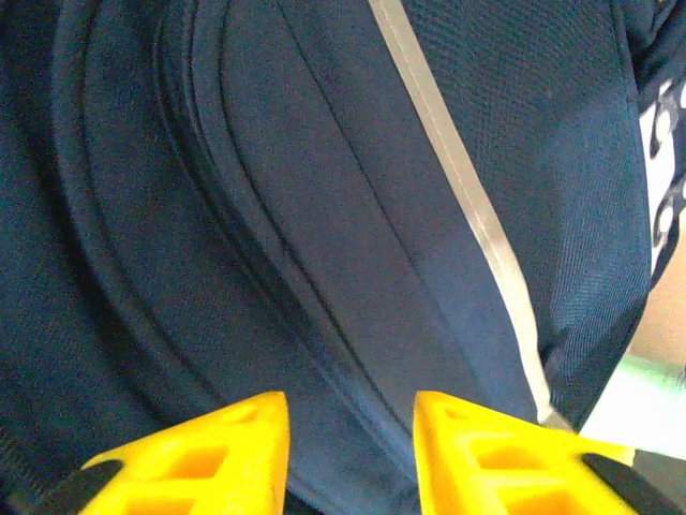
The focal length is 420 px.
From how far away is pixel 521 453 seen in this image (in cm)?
7.1

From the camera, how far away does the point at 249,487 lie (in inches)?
2.54

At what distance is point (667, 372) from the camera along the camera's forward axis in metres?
0.438

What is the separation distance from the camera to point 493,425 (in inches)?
2.87

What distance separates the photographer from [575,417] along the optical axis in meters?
0.210

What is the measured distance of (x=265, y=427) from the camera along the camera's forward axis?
7.7 cm

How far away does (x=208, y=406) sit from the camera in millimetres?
113

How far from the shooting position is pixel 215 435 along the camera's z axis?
72mm

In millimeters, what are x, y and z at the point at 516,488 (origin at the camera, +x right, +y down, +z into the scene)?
(24, 32, 57)

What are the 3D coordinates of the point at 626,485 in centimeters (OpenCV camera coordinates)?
(3.8, 3.1, 5.6)

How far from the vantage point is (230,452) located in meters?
0.066

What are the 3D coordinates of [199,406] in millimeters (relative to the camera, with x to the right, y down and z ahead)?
(-38, 40, 112)
